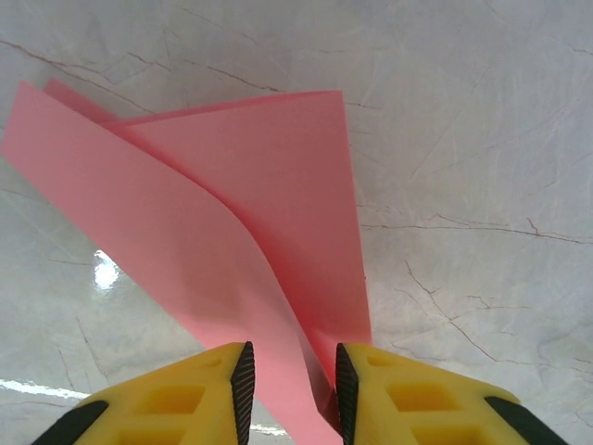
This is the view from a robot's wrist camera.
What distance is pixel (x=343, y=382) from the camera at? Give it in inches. Looks like 3.3 inches.
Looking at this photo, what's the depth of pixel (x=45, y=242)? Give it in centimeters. It's about 9.3 centimeters away.
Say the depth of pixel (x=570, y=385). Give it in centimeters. It's 14.7 centimeters away.
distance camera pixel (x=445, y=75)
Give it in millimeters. Depth: 95 millimeters.
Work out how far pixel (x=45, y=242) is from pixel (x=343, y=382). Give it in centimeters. Looks like 8.3 centimeters.
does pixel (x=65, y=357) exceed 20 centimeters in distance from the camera no
